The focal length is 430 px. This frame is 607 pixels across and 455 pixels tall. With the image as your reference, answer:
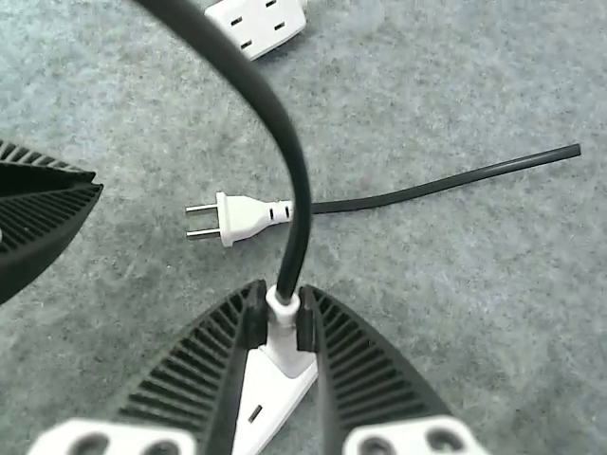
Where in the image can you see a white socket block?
(274, 372)

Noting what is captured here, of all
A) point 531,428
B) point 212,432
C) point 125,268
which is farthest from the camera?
point 125,268

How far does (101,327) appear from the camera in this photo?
0.198m

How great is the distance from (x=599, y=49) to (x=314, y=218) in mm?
220

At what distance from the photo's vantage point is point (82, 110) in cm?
26.2

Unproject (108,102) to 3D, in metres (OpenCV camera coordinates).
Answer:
(-0.117, -0.074, 0.264)

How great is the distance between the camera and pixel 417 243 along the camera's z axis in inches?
8.53

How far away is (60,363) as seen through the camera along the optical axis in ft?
0.625

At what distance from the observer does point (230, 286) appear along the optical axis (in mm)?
207

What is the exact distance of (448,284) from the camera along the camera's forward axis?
0.207m

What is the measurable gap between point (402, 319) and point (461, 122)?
125mm

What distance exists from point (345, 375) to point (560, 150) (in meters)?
0.206

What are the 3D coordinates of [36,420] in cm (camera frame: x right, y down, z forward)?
(-11.0, 8.3, 18.0)

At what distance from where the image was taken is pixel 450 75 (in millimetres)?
270

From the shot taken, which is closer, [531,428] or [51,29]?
[531,428]

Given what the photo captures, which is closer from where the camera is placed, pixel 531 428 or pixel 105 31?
pixel 531 428

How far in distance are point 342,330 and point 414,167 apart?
0.153m

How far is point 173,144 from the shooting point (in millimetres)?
248
